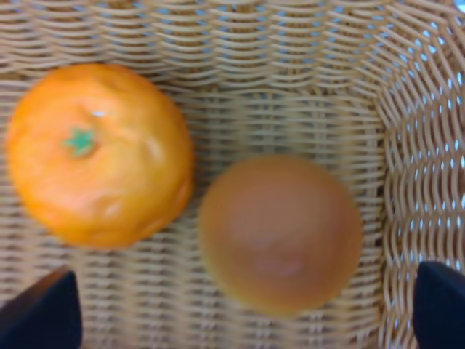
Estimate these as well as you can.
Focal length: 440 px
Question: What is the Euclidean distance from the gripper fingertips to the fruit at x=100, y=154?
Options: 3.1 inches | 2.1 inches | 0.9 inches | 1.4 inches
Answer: 3.1 inches

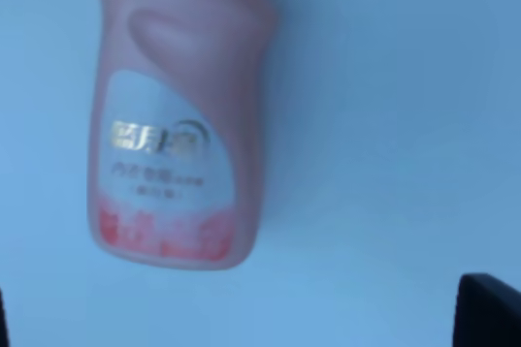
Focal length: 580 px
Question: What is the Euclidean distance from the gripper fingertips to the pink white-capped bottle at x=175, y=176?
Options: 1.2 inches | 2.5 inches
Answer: 2.5 inches

